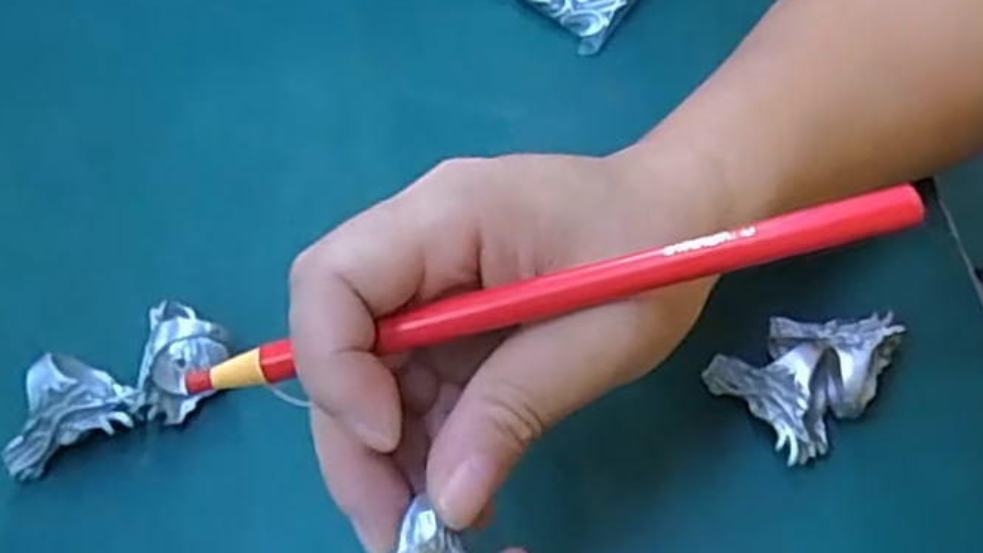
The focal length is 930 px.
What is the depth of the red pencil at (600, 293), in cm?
21.1
